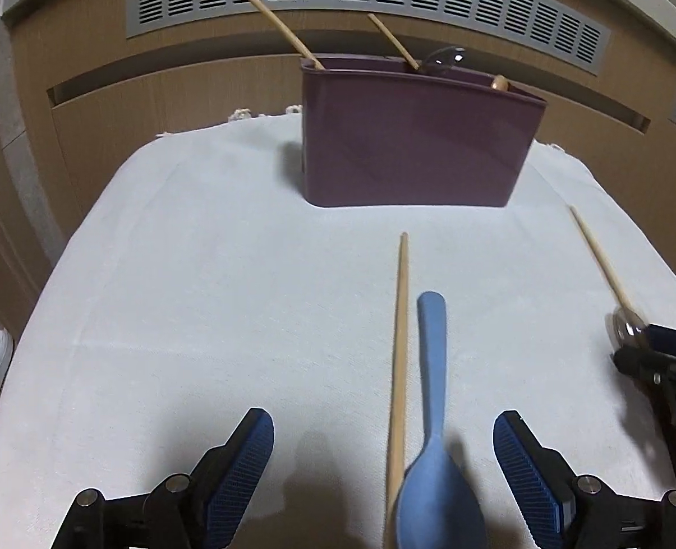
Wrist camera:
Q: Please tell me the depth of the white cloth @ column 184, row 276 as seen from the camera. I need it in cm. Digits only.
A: 20.2
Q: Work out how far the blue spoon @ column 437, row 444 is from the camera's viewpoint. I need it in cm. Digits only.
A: 12.9
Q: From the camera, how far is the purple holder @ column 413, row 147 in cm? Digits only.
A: 23.1
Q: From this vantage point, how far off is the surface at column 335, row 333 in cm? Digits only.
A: 17.5
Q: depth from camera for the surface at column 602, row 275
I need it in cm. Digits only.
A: 22.6
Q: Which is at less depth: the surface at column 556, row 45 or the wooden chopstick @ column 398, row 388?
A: wooden chopstick @ column 398, row 388
